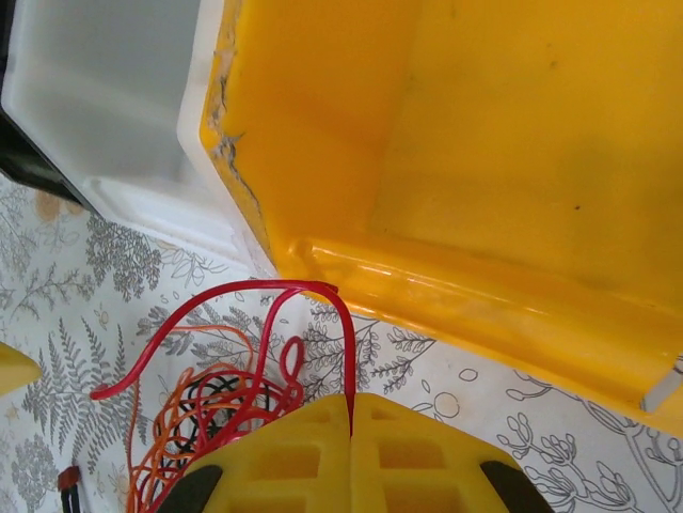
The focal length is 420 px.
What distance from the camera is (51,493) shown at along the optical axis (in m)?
0.287

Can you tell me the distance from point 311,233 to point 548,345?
71 millimetres

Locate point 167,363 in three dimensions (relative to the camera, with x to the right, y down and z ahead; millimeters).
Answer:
(-97, 59, 227)

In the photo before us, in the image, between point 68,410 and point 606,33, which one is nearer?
point 606,33

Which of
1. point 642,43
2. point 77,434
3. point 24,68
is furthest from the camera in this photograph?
point 77,434

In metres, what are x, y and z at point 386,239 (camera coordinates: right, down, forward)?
(0.014, -0.006, 0.143)

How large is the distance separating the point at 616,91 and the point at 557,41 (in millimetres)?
24

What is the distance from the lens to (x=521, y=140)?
133 mm

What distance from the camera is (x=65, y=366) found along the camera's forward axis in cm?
28.4

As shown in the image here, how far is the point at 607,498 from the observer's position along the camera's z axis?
0.121 metres

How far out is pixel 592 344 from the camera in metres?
0.090

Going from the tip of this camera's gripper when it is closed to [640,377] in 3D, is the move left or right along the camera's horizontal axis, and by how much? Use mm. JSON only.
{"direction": "right", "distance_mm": 61}

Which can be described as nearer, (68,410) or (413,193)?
(413,193)

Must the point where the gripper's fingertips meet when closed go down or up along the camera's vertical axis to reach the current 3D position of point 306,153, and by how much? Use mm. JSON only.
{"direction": "up", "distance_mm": 65}

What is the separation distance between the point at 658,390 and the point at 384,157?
10.8 centimetres

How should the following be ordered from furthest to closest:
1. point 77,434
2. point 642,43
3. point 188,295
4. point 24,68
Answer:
point 77,434
point 188,295
point 24,68
point 642,43

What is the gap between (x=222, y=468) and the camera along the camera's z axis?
63mm

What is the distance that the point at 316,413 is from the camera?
0.268ft

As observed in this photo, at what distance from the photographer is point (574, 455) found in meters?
0.125

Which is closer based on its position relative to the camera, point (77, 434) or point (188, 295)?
point (188, 295)

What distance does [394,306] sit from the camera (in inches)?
4.54

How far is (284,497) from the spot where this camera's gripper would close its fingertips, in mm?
35

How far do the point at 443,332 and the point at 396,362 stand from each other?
5.5cm

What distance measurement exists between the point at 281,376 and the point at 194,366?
0.058 metres

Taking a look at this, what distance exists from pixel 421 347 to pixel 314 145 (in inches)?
3.19

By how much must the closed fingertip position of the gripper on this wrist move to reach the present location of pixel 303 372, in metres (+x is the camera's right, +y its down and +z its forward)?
(-0.019, 0.014, 0.086)

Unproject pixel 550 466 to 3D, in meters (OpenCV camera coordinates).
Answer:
(0.064, 0.066, 0.129)
